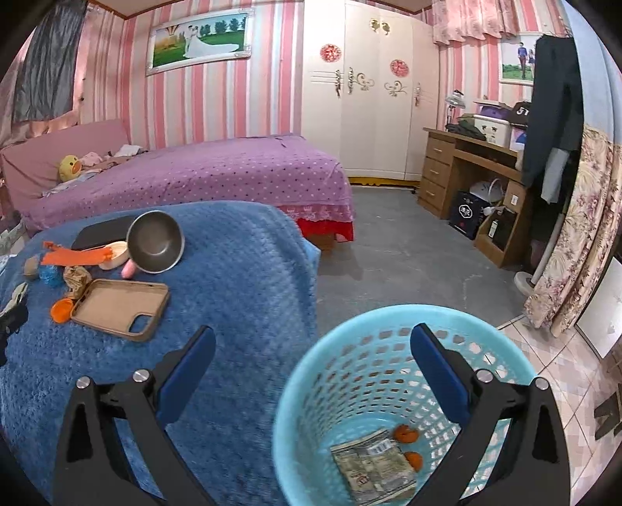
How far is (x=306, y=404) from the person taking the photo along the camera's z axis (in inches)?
6.74

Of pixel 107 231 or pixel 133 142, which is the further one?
pixel 133 142

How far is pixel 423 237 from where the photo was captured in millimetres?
1507

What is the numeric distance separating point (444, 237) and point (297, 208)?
1.138 m

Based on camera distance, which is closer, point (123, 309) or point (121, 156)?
point (123, 309)

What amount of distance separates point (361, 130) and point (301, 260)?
2244mm

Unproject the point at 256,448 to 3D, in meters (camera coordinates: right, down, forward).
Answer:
(-0.036, 0.126, 0.115)

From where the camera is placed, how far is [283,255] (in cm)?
38.3

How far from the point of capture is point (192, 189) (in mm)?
895

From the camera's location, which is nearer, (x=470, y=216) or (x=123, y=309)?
(x=123, y=309)

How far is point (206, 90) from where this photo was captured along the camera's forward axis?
6.982 ft

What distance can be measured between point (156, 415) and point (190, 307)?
0.185 meters

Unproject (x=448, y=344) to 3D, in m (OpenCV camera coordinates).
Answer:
(0.158, 0.103, 0.231)

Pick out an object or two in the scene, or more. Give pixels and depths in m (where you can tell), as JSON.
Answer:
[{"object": "light blue basket", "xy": [404, 319], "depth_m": 0.232}, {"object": "flat printed packet", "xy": [373, 467]}, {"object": "wooden desk", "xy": [474, 171], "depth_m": 1.564}]

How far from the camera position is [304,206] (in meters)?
1.023

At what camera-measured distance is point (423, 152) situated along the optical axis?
2.371 m

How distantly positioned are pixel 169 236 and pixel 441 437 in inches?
19.05

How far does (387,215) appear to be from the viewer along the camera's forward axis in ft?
5.920
